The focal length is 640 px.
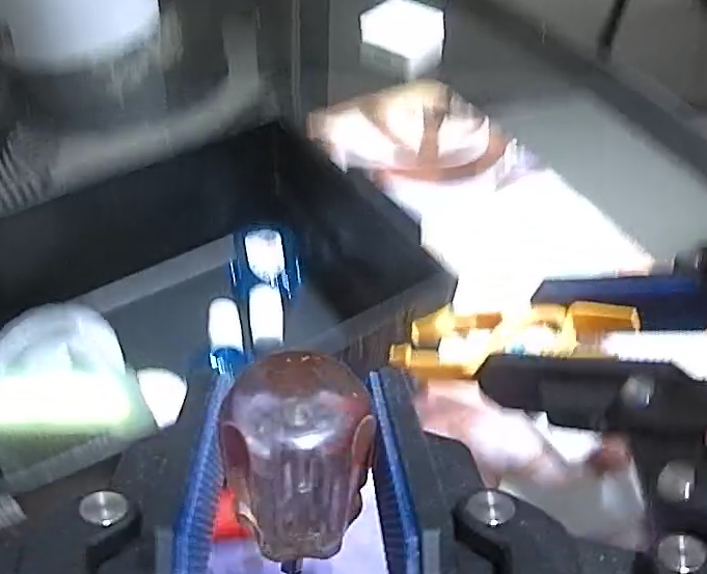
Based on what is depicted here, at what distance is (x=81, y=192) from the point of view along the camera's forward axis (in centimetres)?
23.2

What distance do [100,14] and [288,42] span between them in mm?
147

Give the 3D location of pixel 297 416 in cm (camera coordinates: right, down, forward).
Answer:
(-0.9, 2.2, 10.6)

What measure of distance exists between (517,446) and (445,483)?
17.0 cm

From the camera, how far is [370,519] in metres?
0.225

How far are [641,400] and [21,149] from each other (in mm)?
374

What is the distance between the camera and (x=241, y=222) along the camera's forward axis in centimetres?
29.7

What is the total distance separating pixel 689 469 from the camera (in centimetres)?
10.4

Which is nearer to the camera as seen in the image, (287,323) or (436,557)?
(436,557)

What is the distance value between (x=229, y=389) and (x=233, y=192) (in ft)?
0.596

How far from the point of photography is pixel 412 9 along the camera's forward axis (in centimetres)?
45.4

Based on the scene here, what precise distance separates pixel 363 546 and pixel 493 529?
15.3cm

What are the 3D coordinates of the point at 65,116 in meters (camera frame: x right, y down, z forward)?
(-0.190, -0.111, 0.382)

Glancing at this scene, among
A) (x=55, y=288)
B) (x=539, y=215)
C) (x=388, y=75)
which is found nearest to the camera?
(x=55, y=288)

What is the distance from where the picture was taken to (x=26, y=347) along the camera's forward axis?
236 mm

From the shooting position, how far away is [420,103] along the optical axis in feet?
1.327

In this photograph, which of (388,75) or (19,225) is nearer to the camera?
(19,225)

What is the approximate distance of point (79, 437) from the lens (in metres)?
0.158

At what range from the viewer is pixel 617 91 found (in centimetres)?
44.7

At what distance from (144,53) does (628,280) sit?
39.9cm

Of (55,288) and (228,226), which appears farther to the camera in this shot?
(228,226)

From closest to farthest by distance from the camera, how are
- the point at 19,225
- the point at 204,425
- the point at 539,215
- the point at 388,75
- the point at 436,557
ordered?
the point at 436,557 → the point at 204,425 → the point at 19,225 → the point at 539,215 → the point at 388,75

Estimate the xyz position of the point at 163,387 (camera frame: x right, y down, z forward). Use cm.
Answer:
(-7.6, 4.2, 24.8)
